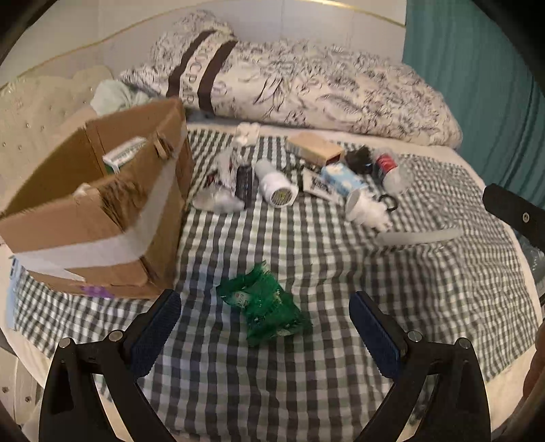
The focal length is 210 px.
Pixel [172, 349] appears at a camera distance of 170 mm.
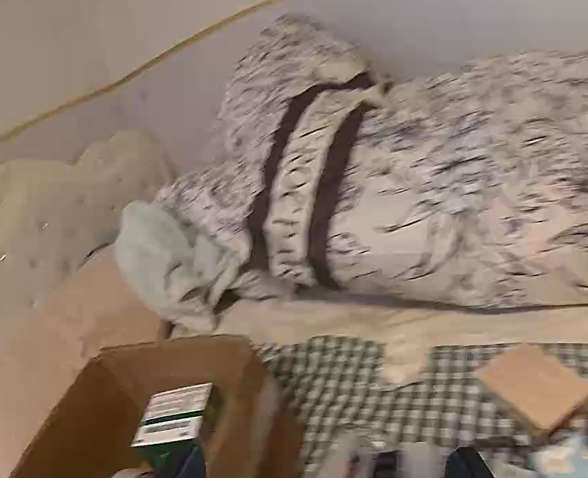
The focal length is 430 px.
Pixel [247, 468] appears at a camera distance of 292 mm.
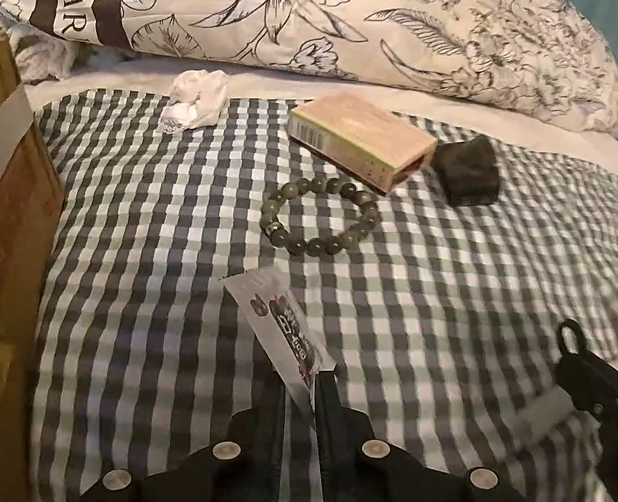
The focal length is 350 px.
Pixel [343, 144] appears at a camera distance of 266 mm.
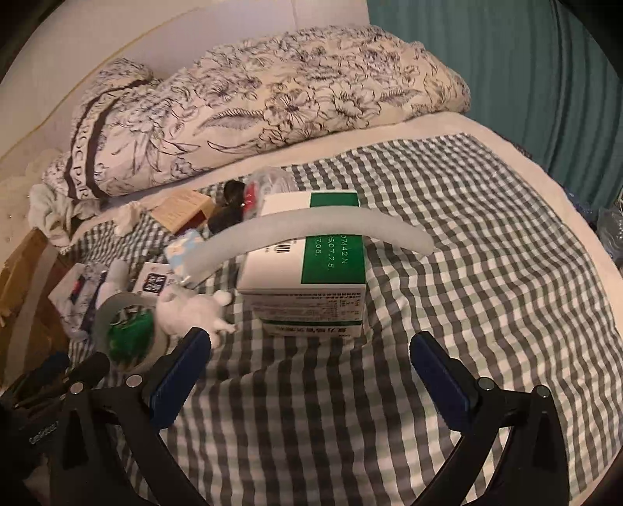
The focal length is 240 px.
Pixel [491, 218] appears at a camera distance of 223 mm.
